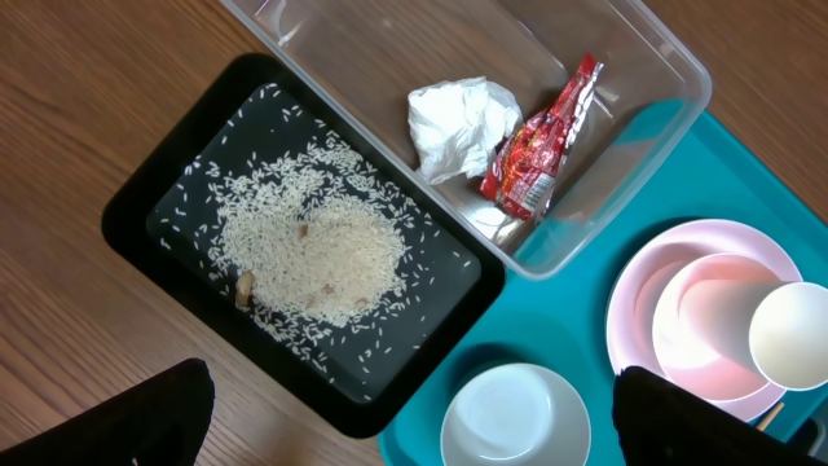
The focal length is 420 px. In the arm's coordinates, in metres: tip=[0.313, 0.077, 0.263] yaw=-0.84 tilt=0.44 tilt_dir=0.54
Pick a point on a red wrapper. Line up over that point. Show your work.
Red wrapper: pixel (544, 144)
Where the gripper would land: (387, 265)
Offset right in the image ≈ 0.117 m
Offset up in the image ≈ 0.097 m
Image right, in the arm's axes = (cos(yaw), sin(yaw)) = (cos(-0.84), sin(-0.84)) = (0.667, -0.745)
Image up, in the arm's axes = (-sin(yaw), cos(yaw)) = (0.745, 0.667)
Move = offset right × image right + offset up × image up = 0.117 × (0.667, -0.745) + 0.097 × (0.745, 0.667) = (0.150, -0.022) m
Goal = tip + move = (0.313, 0.077) + (0.150, -0.022) = (0.463, 0.055) m
Length of the move = √(0.150² + (-0.022)²) = 0.152 m
Lined up before moving (within 0.02 m)? 0.152 ≥ 0.02, so no
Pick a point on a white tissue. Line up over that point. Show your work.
White tissue: pixel (459, 123)
Where the gripper would land: (387, 265)
Offset right in the image ≈ 0.052 m
Offset up in the image ≈ 0.110 m
Image right, in the arm's axes = (cos(yaw), sin(yaw)) = (cos(-0.84), sin(-0.84)) = (0.667, -0.745)
Image up, in the arm's axes = (-sin(yaw), cos(yaw)) = (0.745, 0.667)
Move = offset right × image right + offset up × image up = 0.052 × (0.667, -0.745) + 0.110 × (0.745, 0.667) = (0.117, 0.035) m
Goal = tip + move = (0.313, 0.077) + (0.117, 0.035) = (0.430, 0.112) m
Length of the move = √(0.117² + 0.035²) = 0.122 m
Lined up before moving (within 0.02 m)? 0.122 ≥ 0.02, so no
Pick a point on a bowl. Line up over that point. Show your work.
Bowl: pixel (682, 339)
Where the gripper would land: (387, 265)
Offset right in the image ≈ 0.256 m
Offset up in the image ≈ -0.063 m
Image right, in the arm's axes = (cos(yaw), sin(yaw)) = (cos(-0.84), sin(-0.84)) = (0.667, -0.745)
Image up, in the arm's axes = (-sin(yaw), cos(yaw)) = (0.745, 0.667)
Move = offset right × image right + offset up × image up = 0.256 × (0.667, -0.745) + (-0.063) × (0.745, 0.667) = (0.124, -0.233) m
Goal = tip + move = (0.313, 0.077) + (0.124, -0.233) = (0.437, -0.156) m
Length of the move = √(0.124² + (-0.233)²) = 0.264 m
Lined up before moving (within 0.02 m)? 0.264 ≥ 0.02, so no
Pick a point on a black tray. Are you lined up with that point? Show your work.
Black tray: pixel (144, 209)
Where the gripper would land: (387, 265)
Offset right in the image ≈ -0.199 m
Offset up in the image ≈ 0.046 m
Image right, in the arm's axes = (cos(yaw), sin(yaw)) = (cos(-0.84), sin(-0.84)) = (0.667, -0.745)
Image up, in the arm's axes = (-sin(yaw), cos(yaw)) = (0.745, 0.667)
Move = offset right × image right + offset up × image up = -0.199 × (0.667, -0.745) + 0.046 × (0.745, 0.667) = (-0.098, 0.179) m
Goal = tip + move = (0.313, 0.077) + (-0.098, 0.179) = (0.215, 0.256) m
Length of the move = √((-0.098)² + 0.179²) = 0.204 m
Lined up (within 0.02 m)? 0.204 ≥ 0.02, so no
